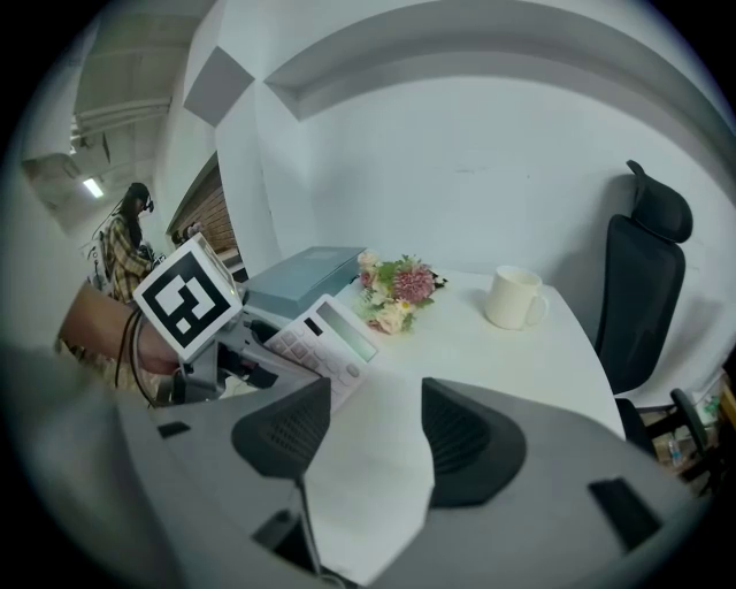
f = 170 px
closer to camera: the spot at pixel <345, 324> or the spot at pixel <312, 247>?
The spot at pixel <345, 324>
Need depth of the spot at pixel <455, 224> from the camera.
47.0cm
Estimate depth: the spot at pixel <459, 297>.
37.0cm
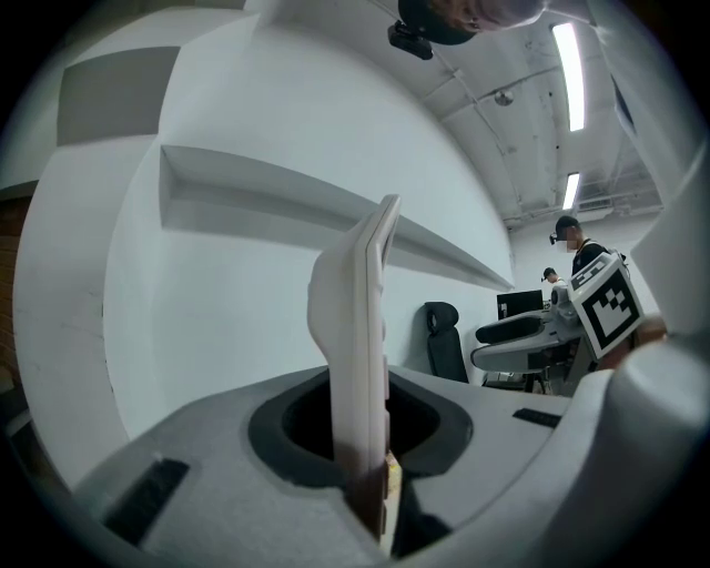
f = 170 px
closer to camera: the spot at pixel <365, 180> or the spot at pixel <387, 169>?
The spot at pixel <365, 180>
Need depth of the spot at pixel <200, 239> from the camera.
35.8cm
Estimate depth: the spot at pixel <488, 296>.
188.4cm
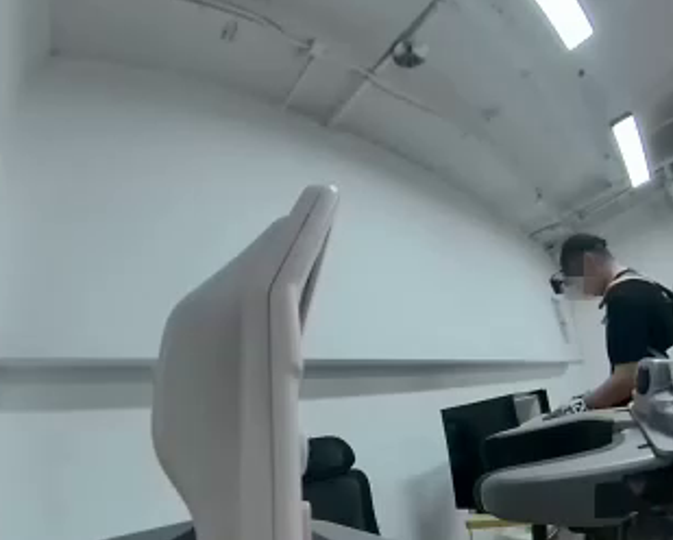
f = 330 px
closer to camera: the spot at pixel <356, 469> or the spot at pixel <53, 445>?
The spot at pixel <53, 445>
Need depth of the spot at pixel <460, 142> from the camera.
294.0cm
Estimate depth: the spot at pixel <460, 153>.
305.0cm
